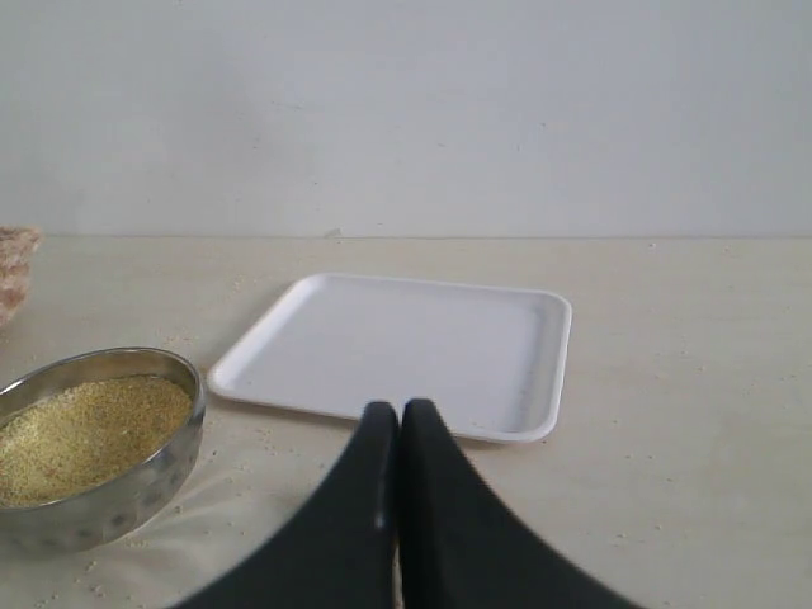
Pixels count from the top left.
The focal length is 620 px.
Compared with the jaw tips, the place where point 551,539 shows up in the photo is lower.
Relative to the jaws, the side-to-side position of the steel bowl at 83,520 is 15.7 centimeters left.
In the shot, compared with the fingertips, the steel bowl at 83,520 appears lower.
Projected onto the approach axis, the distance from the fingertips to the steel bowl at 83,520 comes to 15.3 centimeters.
